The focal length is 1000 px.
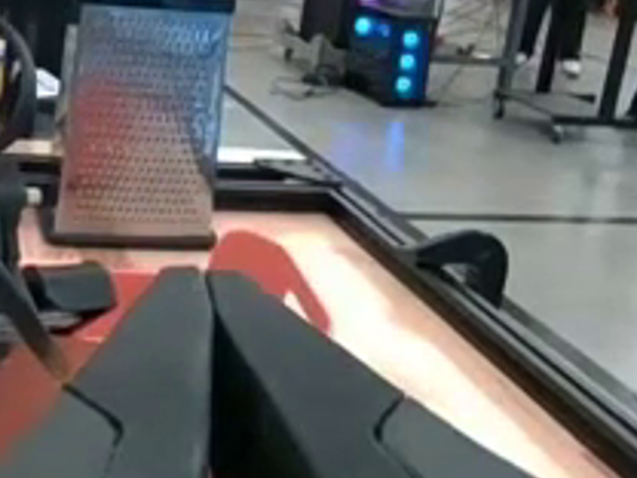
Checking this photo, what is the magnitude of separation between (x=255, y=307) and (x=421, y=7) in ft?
16.225

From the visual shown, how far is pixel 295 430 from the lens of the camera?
0.239 ft

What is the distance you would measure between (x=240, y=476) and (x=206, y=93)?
0.634 metres

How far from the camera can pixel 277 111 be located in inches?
180.05

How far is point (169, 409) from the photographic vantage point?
0.073 metres

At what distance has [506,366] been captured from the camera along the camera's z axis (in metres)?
0.633

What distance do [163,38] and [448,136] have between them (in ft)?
13.220

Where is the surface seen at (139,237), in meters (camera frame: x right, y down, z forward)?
(-0.131, -0.001, 0.722)

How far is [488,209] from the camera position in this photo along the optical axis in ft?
12.248

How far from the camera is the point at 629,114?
519.1 centimetres

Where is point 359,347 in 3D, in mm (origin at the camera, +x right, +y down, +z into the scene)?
(21, 64, 626)

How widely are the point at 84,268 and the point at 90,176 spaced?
333mm

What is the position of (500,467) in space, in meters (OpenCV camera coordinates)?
(0.011, 0.015, 0.070)

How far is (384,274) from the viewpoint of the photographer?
74.8 cm

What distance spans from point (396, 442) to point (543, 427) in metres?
0.527

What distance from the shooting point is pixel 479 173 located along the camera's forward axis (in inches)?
162.78

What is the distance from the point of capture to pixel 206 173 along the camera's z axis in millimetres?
726
